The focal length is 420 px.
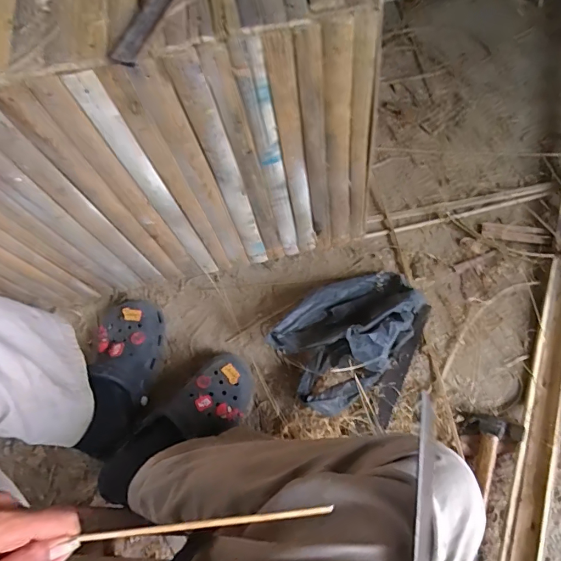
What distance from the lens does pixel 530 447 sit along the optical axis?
59.5 centimetres

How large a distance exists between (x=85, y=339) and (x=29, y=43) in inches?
19.87

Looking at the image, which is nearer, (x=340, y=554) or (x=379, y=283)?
(x=340, y=554)

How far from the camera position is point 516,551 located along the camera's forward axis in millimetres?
539

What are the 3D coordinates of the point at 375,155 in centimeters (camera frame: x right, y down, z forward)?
(19.5, -25.0, 84.5)

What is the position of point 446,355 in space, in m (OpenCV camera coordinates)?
(0.274, 0.123, 0.662)

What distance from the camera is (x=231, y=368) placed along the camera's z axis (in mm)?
665

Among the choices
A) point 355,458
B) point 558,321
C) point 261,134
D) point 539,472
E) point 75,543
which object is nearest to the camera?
point 75,543

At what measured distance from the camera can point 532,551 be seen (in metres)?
0.533

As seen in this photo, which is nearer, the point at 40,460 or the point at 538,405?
the point at 538,405

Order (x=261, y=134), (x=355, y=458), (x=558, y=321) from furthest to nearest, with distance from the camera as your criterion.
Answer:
(x=558, y=321), (x=261, y=134), (x=355, y=458)

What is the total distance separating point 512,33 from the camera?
95.3 centimetres

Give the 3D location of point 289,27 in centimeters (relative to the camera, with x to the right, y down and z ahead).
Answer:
(1.0, -21.9, 38.0)

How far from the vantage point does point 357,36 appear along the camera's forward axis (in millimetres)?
391

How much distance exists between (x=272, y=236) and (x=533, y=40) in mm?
813

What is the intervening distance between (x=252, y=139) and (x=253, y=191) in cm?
9.6

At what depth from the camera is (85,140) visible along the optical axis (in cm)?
45.4

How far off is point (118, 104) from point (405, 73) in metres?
0.765

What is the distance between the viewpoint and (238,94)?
0.428 m

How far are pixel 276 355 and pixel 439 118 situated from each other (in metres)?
0.608

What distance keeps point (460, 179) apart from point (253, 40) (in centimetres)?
56.1

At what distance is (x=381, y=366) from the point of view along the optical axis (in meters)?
0.613

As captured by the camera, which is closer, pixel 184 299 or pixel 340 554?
pixel 340 554
